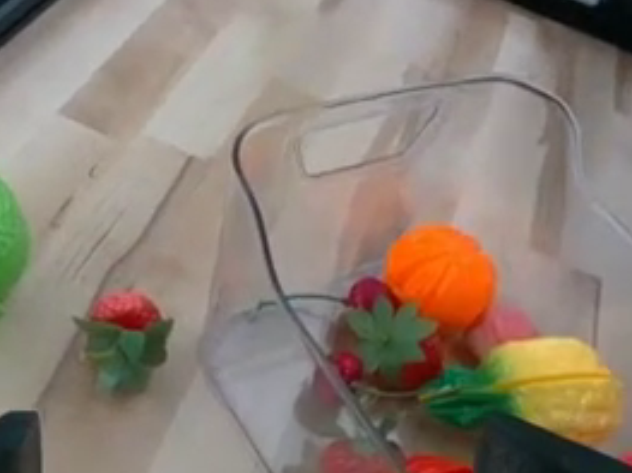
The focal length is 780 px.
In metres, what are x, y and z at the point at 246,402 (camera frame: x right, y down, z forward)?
(-0.030, 0.070, 0.325)

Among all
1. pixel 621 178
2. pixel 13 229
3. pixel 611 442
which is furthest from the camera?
pixel 621 178

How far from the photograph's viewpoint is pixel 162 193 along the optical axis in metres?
0.394

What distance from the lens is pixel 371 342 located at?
34.6 cm

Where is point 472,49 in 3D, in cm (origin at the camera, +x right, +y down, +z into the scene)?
(10.8, -13.3, 59.6)

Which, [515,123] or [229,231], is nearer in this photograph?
[229,231]

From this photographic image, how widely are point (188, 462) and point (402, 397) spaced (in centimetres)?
10.1

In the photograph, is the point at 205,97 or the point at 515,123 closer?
the point at 205,97

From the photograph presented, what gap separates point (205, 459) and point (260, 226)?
13.8cm

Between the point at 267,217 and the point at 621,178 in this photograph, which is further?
the point at 621,178

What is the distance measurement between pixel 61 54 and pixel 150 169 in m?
0.103

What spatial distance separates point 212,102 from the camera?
0.459m

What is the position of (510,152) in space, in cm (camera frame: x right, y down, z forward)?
(11.9, -5.1, 51.9)

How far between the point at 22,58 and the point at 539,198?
0.314 meters

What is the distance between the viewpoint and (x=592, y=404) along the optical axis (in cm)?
32.7

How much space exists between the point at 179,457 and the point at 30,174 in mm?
166

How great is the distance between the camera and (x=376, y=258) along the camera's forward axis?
0.412 meters

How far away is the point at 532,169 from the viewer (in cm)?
51.4

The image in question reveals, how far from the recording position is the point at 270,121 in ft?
1.521

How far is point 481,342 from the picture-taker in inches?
14.54

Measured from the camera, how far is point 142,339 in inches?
11.71

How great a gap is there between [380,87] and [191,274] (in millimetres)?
221

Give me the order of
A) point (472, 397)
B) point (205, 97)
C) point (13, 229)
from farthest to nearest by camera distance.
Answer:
point (205, 97) > point (472, 397) > point (13, 229)
